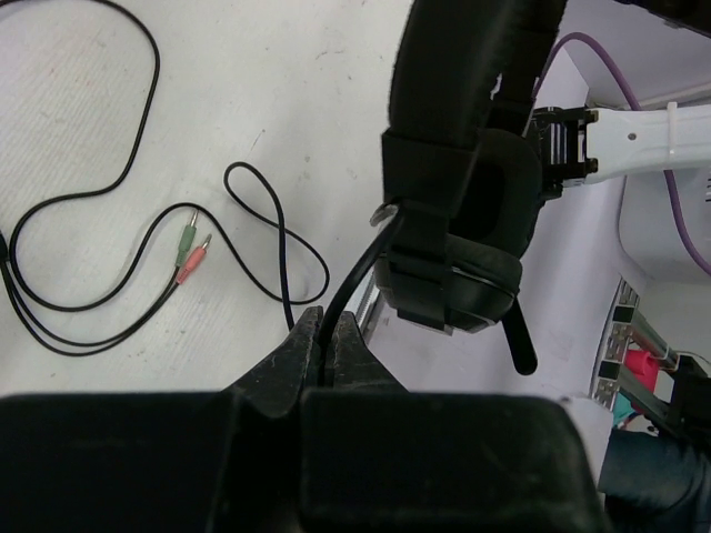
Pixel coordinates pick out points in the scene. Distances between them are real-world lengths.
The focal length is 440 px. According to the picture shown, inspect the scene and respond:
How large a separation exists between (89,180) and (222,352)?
0.543 feet

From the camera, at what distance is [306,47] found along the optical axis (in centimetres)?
40.6

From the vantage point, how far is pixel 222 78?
1.185 ft

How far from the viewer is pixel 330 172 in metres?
0.425

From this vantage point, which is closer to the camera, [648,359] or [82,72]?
[82,72]

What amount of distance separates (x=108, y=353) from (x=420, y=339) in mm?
317

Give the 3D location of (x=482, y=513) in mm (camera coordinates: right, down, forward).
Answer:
(9, 16, 29)

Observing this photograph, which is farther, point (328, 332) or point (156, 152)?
point (156, 152)

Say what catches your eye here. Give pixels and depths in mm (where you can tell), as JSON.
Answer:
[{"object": "reddish plug", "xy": [194, 259], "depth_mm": 346}, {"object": "cable", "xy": [93, 194]}, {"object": "earcup", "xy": [472, 238]}]

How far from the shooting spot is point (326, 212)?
1.387 ft

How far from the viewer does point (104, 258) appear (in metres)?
0.314

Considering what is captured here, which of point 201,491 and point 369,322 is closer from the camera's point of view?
point 201,491

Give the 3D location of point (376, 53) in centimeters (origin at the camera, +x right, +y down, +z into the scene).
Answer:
(3.0, -22.8, 45.5)

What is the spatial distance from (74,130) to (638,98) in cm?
77.8

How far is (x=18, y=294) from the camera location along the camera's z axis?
0.282m

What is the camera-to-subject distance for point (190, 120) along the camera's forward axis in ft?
1.139

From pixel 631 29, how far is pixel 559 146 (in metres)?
0.343

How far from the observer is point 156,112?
0.332 m
